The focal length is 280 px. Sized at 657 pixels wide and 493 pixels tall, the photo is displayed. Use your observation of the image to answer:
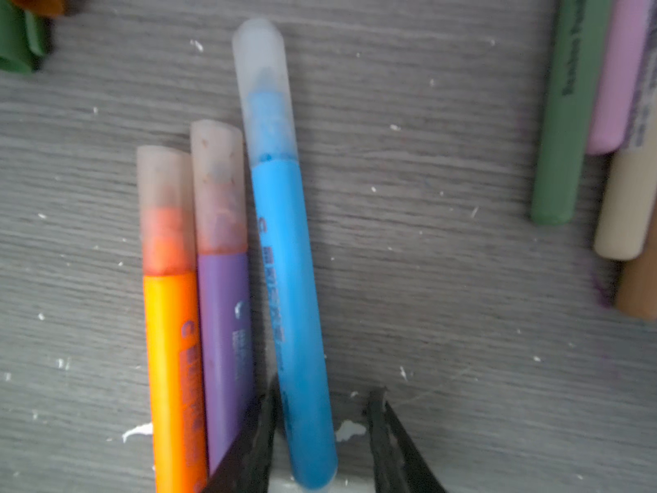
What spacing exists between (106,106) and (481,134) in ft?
0.408

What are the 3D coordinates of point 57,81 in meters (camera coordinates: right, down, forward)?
(-0.091, -0.052, 0.092)

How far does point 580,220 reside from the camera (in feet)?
0.296

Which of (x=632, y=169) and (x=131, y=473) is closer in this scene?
(x=632, y=169)

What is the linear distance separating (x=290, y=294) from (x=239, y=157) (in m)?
0.044

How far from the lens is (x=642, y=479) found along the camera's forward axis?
0.095m

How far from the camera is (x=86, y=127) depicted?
0.305 ft

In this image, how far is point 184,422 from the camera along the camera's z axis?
0.289 ft

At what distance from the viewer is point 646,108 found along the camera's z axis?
0.078 metres

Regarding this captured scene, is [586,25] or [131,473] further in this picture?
[131,473]

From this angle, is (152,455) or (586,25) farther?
(152,455)

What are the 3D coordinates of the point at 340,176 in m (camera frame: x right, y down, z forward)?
(0.004, -0.022, 0.092)

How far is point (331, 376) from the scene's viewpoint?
0.097 meters

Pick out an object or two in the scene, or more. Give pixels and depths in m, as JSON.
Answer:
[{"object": "purple pen", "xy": [223, 319], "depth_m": 0.085}, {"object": "uncapped pens", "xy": [628, 170], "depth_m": 0.080}, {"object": "blue pen", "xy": [287, 277], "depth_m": 0.081}]

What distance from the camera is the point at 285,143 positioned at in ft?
0.265

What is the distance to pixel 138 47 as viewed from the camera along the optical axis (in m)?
0.091

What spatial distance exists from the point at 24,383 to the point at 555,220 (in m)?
0.190
